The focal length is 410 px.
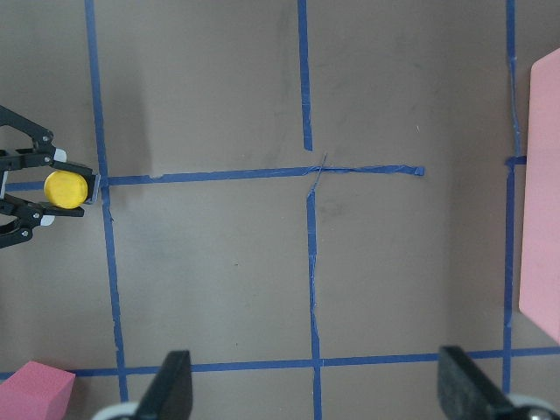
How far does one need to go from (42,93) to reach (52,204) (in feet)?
0.48

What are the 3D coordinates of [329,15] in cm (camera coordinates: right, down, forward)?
(5.3, -21.7, 44.9)

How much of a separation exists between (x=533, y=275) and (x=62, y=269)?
54.6 centimetres

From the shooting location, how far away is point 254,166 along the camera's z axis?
0.47 m

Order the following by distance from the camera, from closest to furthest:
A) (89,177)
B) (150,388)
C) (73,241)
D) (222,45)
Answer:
(150,388) → (89,177) → (222,45) → (73,241)

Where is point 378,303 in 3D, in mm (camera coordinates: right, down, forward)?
(118, 111, 491)

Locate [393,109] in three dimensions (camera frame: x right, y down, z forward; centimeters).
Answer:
(12.7, -11.6, 46.1)

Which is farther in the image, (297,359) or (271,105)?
(297,359)

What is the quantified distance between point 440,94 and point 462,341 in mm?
297

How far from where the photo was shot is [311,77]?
0.46m

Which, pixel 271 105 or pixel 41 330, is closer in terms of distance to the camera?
pixel 271 105

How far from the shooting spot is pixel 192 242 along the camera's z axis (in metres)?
0.48

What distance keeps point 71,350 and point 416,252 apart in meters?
0.44

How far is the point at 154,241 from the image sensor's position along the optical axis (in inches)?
19.00

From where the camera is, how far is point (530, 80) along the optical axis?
0.46 m

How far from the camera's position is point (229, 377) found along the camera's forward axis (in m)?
0.51

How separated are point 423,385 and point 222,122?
404 mm

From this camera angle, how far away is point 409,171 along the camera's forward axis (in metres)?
0.47

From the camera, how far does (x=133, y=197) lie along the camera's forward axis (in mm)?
476

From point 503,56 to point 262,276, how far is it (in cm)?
37.1

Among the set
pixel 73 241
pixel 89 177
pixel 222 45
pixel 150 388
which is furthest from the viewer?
pixel 73 241

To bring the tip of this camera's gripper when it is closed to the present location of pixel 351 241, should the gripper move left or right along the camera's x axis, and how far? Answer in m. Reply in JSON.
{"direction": "right", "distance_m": 0.071}

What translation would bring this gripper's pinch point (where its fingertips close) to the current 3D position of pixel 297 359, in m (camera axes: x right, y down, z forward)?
(0.009, 0.125, 0.341)

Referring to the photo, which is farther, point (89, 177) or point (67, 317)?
point (67, 317)

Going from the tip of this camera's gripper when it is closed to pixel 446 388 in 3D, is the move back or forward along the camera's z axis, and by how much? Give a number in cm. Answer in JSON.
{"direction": "back", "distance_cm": 2.3}

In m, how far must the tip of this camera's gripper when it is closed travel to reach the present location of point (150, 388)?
0.07

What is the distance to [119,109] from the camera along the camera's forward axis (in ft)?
1.52
